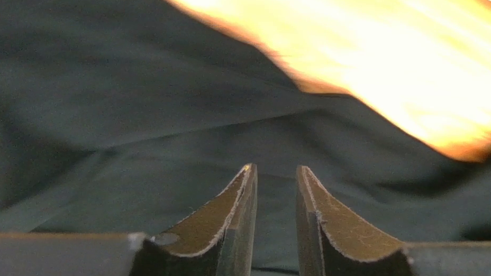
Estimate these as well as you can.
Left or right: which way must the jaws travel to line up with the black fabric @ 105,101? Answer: left
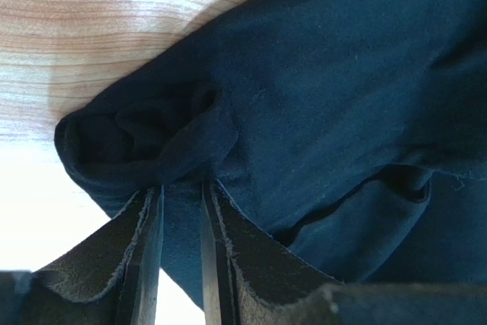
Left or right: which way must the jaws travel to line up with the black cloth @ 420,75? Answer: right
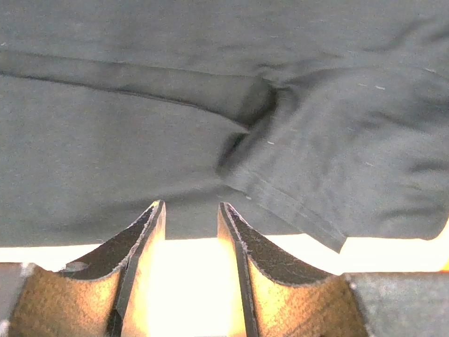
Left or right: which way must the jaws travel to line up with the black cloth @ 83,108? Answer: left
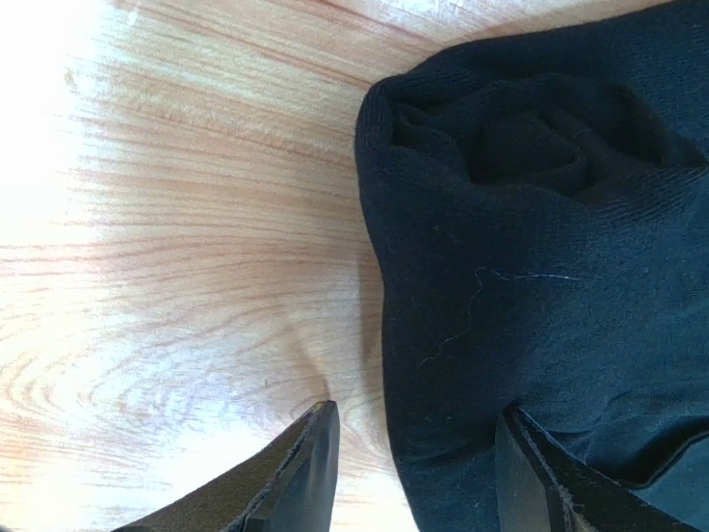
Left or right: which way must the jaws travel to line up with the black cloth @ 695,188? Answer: right
